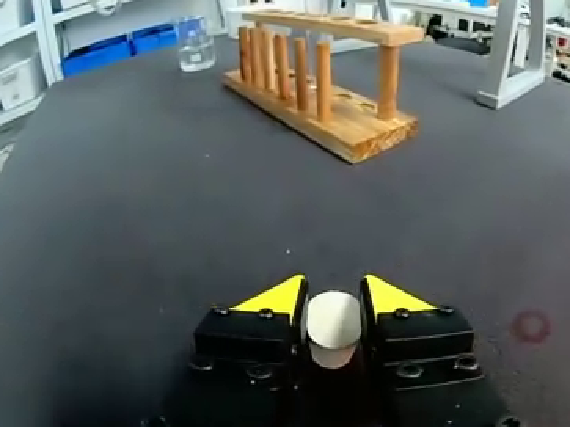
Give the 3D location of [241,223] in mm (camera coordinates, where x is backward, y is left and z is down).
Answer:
(-182, 24, 6)

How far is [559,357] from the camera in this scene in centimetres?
8.8

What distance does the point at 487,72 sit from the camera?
261 millimetres

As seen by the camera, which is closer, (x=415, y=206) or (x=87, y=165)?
(x=415, y=206)

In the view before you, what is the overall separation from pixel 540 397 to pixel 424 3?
222.3cm

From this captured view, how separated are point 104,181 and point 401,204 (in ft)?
0.703

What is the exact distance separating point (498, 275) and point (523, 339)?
0.036 m

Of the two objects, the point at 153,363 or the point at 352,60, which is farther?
the point at 352,60

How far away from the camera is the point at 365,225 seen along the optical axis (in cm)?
17.0

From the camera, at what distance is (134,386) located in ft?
0.362

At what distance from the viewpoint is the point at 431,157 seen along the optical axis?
21.1 centimetres

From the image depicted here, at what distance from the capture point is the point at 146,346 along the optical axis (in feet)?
0.412

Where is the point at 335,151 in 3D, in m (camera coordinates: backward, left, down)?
(-0.228, -0.035, -0.044)

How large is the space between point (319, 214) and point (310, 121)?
9.4 centimetres

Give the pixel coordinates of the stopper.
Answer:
[332, 327]

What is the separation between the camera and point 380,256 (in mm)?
151

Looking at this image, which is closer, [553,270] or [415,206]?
[553,270]

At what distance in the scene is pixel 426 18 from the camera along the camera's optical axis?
2747mm
